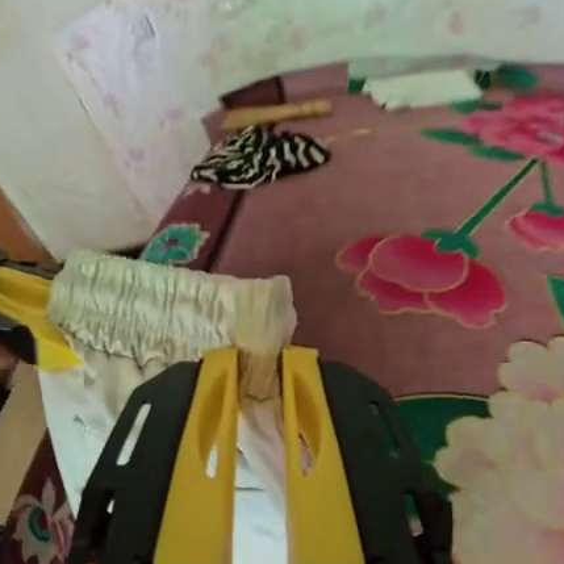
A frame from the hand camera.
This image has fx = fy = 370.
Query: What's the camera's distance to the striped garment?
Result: 103 centimetres
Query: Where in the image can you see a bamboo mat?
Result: bamboo mat not visible
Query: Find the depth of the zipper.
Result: zipper not visible
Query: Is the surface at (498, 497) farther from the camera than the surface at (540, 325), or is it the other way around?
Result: the surface at (540, 325)
